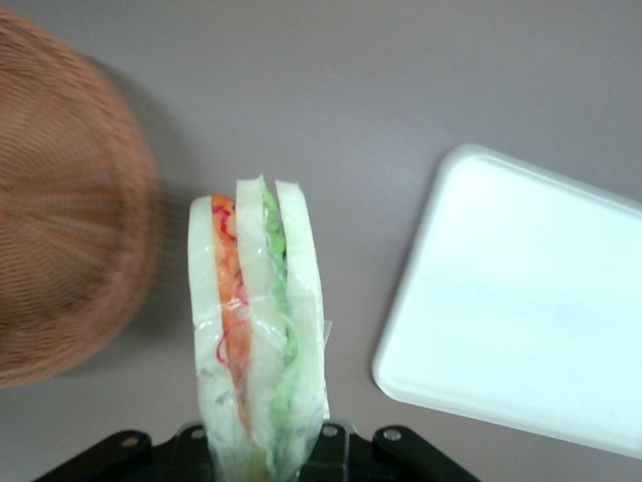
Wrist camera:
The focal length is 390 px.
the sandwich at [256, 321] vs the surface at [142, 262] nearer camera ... sandwich at [256, 321]
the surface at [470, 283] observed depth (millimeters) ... 402
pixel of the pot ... Not in the image.
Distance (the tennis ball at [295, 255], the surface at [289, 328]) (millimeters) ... Not found.
